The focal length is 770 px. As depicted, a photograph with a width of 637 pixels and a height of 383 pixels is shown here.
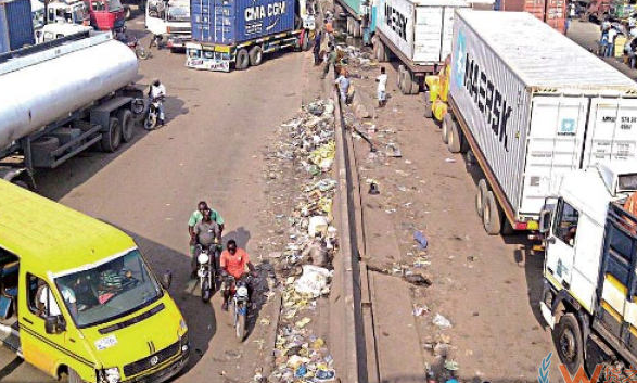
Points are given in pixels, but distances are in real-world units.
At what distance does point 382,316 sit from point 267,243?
3.14 m

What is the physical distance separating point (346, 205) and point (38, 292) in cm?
647

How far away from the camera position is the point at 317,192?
15433 millimetres

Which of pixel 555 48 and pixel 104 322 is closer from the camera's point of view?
pixel 104 322

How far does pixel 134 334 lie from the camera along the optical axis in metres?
8.55

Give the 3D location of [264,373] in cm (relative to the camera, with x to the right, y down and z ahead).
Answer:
(-67, 224, 943)

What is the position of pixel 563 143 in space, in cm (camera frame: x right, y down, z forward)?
(368, -72, 1166)

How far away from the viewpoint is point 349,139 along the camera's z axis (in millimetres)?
19138

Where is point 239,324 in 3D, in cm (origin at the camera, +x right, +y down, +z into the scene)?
(-104, 176, 1012)

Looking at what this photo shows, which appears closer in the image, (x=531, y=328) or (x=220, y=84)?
(x=531, y=328)

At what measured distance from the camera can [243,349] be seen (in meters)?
10.0

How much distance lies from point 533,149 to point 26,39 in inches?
598

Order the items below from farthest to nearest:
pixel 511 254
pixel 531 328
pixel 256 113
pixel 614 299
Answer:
pixel 256 113 > pixel 511 254 > pixel 531 328 > pixel 614 299

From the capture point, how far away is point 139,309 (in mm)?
8856

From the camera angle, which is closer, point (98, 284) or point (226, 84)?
point (98, 284)

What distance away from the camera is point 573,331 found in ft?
30.3

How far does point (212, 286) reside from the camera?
1124 centimetres

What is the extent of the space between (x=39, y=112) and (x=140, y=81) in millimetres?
11320

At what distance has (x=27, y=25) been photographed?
69.8ft

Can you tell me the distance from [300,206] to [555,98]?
5.55 m

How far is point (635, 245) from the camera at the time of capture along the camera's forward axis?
25.9ft

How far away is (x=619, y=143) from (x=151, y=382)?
757 centimetres

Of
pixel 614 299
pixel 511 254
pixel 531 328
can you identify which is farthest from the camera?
pixel 511 254
